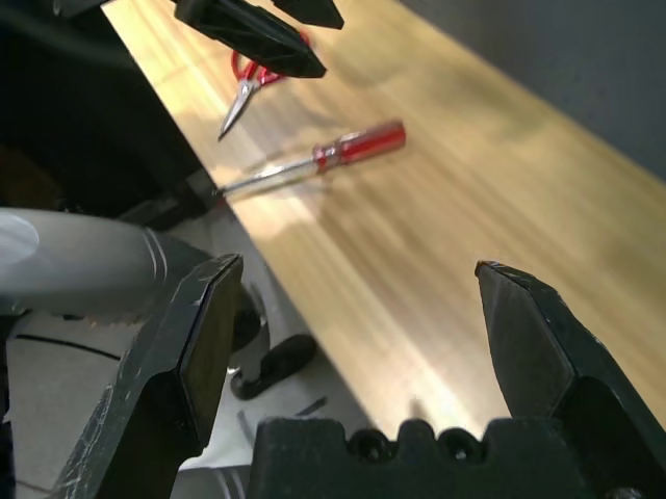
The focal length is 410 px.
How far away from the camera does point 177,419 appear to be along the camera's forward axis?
86 millimetres

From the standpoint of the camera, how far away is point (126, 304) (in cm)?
39.5

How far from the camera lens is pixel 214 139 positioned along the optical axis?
41.1 cm

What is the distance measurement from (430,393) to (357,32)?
0.389 m

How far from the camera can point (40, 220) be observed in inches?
13.53

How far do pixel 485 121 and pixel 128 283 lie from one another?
1.197ft

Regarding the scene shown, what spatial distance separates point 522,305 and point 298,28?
0.471 metres

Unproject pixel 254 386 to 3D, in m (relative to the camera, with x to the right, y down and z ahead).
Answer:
(-0.150, 0.285, 0.848)

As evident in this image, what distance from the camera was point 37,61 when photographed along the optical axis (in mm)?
735

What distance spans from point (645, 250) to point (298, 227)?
264mm

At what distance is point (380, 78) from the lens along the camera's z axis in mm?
420

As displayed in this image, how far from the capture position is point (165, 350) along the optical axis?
3.27 inches

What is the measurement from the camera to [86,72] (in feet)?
2.267

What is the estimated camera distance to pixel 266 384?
86.2 centimetres

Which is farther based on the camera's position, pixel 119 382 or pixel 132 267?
pixel 132 267

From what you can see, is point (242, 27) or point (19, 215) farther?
point (19, 215)

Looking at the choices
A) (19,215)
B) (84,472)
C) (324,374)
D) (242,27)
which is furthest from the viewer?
(324,374)

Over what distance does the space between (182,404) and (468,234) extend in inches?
11.20

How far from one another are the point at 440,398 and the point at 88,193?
3.366 ft

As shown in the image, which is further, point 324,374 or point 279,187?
point 324,374

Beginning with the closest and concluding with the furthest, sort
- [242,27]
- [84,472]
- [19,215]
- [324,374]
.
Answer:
1. [84,472]
2. [242,27]
3. [19,215]
4. [324,374]

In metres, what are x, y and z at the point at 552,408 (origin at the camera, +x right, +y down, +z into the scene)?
(0.046, 0.033, 0.083)

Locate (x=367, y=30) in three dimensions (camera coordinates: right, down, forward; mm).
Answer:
(46, -245, 459)
